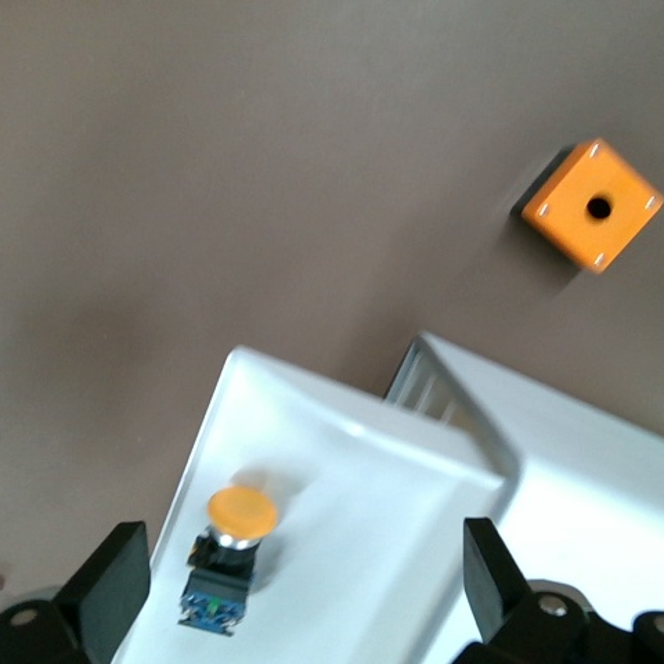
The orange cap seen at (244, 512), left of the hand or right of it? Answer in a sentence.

To center on the orange cap seen at (244, 512), the arm must translate left.

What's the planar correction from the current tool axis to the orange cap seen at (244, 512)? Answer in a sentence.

It's 3.9 cm to the left and 4.9 cm down in the gripper's frame.

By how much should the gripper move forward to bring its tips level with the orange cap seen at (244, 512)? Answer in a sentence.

Along the tool axis, the orange cap seen at (244, 512) sits beyond the tool tip by 11.5 cm.

